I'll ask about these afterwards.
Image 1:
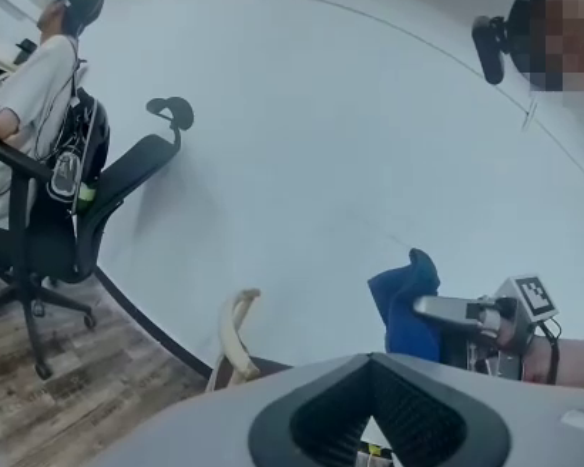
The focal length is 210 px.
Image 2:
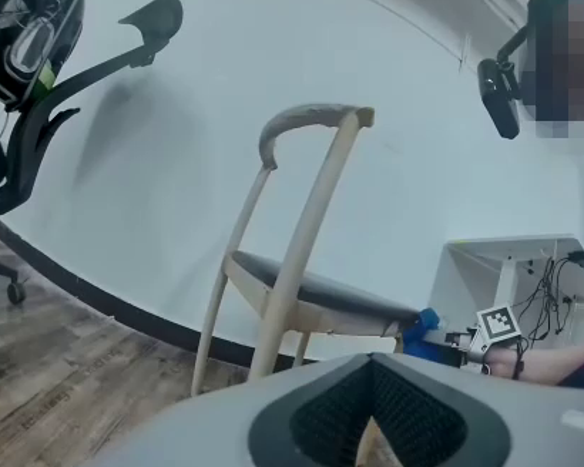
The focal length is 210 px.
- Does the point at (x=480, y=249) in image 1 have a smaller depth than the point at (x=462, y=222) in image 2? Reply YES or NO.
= YES
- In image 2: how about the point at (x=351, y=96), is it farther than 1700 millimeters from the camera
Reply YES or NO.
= NO
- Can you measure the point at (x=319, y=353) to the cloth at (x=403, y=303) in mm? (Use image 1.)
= 829
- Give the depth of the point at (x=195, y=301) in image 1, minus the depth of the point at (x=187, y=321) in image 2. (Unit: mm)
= 280
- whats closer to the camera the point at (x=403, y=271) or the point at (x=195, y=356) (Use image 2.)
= point at (x=195, y=356)
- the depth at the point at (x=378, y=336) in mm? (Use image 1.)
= 827
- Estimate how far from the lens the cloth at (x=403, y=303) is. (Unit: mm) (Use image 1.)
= 201
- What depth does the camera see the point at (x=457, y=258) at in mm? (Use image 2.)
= 881
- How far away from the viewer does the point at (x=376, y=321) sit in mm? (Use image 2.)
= 298
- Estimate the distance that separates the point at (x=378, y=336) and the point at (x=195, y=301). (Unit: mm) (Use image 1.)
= 886
